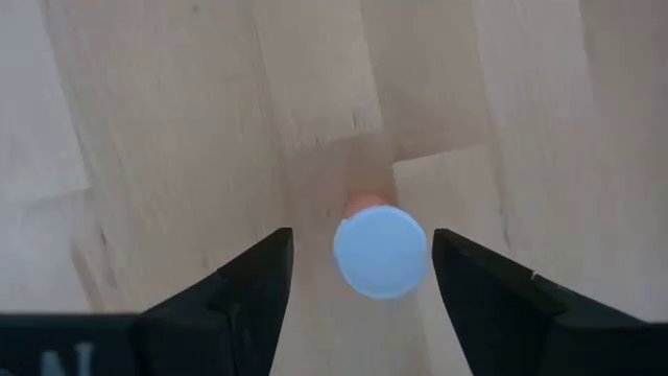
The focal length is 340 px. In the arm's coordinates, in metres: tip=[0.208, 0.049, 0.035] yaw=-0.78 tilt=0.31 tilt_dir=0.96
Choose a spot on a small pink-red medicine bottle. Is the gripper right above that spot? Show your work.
Small pink-red medicine bottle: at (381, 251)
Going straight down, the gripper lands at: (366, 245)
Error right in the picture ≈ 0.004 m
Error up in the picture ≈ 0.001 m
Picture right, in the arm's axes = (cos(yaw), sin(yaw)) = (cos(-0.78), sin(-0.78)) = (0.711, -0.703)
Picture up, in the arm's axes = (-sin(yaw), cos(yaw)) = (0.703, 0.711)
Move = error right × picture right + error up × picture up = 0.004 × (0.711, -0.703) + 0.001 × (0.703, 0.711) = (0.004, -0.002) m
New position = tip + move = (0.208, 0.049) + (0.004, -0.002) = (0.212, 0.047) m
Length of the move = √(0.004² + (-0.002)²) = 0.004 m
Lined up (within 0.02 m)? 0.004 < 0.02, so yes
